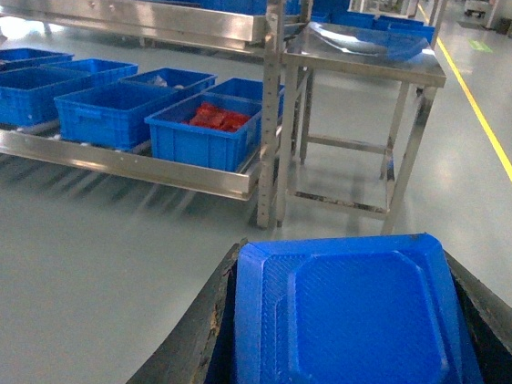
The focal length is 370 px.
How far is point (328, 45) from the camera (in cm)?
139.8
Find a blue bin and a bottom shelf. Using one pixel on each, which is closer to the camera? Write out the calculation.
Blue bin: pixel (346, 311), depth ≈ 7.0 cm
Bottom shelf: pixel (137, 165), depth ≈ 139.5 cm
Comparison: 7.0 < 139.5
Closer: blue bin
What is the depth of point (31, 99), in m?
1.47
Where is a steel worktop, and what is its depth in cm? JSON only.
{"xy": [364, 51], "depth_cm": 136.9}
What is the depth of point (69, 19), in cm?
113.7
